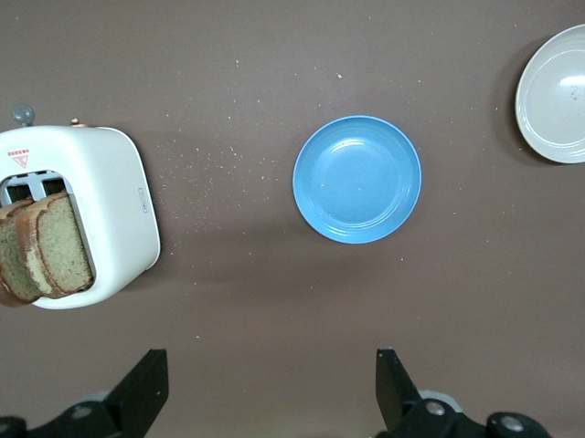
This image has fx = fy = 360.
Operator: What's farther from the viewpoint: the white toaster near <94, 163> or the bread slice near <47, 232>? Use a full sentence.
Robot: Out of the white toaster near <94, 163> and the bread slice near <47, 232>, the one further from the camera is the white toaster.
